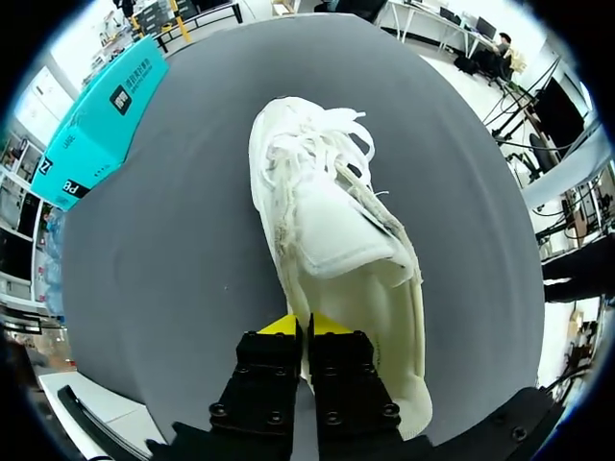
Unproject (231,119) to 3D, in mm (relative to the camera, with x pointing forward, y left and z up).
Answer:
(238, 105, 163)

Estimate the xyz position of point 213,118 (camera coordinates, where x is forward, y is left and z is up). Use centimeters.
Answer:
(24.2, 13.6, 17.3)

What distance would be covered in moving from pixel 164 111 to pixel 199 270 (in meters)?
0.325

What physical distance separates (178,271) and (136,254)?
0.080 metres

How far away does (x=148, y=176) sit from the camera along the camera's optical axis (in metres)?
0.222

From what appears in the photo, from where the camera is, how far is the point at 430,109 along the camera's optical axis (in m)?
0.238

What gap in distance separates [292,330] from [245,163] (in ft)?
0.615

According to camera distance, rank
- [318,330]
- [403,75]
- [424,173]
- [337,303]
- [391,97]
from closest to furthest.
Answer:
[318,330], [337,303], [424,173], [391,97], [403,75]

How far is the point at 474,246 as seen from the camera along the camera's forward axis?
181 mm

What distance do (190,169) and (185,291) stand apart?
0.149 metres

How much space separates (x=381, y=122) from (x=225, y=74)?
0.311 meters

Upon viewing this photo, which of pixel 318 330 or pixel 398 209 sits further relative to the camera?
pixel 398 209

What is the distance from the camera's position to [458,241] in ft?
0.602

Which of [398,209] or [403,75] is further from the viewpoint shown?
[403,75]

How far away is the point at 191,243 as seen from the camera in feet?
0.635

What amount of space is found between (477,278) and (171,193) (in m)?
0.386

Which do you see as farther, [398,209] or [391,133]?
[391,133]

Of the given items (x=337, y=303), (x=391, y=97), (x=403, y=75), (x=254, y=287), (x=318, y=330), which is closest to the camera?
(x=318, y=330)

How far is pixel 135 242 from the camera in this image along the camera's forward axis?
19.7cm

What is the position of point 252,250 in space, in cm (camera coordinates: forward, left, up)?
(19.0, 5.1, -1.4)

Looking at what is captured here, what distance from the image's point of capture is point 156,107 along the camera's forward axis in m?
0.273

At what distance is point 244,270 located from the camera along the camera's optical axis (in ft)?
0.606

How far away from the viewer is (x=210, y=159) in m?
0.220
